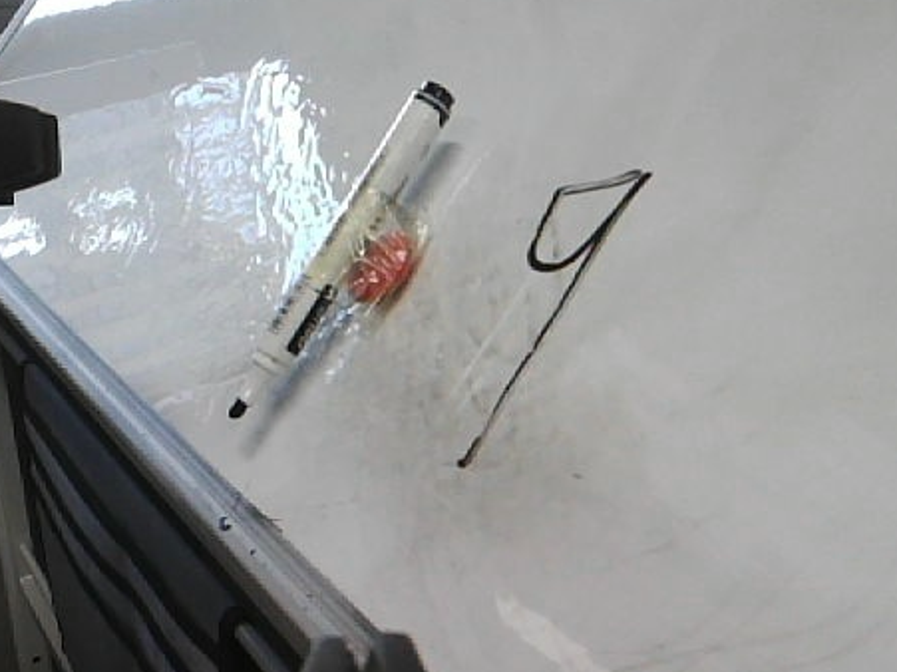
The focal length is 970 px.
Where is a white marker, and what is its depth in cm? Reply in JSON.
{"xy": [404, 146], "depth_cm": 34.4}
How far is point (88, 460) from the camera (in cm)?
51.5
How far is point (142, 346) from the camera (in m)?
0.463
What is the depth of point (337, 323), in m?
0.366
